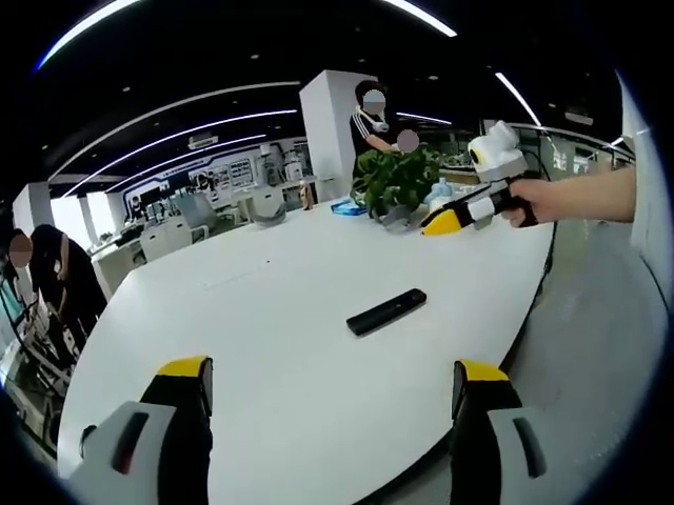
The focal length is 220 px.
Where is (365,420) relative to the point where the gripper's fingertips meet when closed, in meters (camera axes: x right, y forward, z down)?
(0.038, 0.075, 0.127)

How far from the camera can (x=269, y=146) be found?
4.87 m

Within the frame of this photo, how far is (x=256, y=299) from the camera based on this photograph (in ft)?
1.51

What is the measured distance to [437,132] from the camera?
13.391 feet

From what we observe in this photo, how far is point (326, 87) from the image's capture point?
275.1 centimetres

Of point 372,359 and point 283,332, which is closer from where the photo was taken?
point 372,359

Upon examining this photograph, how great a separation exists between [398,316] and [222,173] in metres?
5.93

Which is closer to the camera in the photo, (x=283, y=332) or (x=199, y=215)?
(x=283, y=332)

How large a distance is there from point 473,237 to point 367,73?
408.8 centimetres

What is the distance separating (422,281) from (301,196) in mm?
928

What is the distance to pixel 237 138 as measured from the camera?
488.3 centimetres

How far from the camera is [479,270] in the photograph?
422mm

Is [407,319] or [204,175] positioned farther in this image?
[204,175]

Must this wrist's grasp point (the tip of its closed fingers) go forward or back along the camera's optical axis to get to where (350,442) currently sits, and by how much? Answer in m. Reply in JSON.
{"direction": "forward", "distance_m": 0.052}

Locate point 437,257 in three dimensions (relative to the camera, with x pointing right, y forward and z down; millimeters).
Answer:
(256, 511, -9)

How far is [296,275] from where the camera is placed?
0.53m

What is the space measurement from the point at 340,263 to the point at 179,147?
6235mm

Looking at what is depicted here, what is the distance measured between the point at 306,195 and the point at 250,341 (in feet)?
3.19

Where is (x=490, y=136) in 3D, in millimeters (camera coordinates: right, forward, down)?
(206, 205, -164)

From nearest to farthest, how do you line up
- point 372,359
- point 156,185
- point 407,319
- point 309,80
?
point 372,359 → point 407,319 → point 309,80 → point 156,185

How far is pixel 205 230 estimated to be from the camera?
1823 millimetres

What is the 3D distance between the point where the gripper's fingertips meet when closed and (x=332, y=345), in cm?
20.7

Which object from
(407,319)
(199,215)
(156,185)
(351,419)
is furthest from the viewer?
(156,185)

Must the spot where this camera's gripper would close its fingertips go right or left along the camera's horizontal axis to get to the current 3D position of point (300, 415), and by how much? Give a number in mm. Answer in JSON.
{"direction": "left", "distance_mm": 37}

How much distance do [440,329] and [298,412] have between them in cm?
23.5

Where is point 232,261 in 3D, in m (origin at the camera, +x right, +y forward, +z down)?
(-0.337, 0.685, 0.002)

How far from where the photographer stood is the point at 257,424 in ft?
0.67
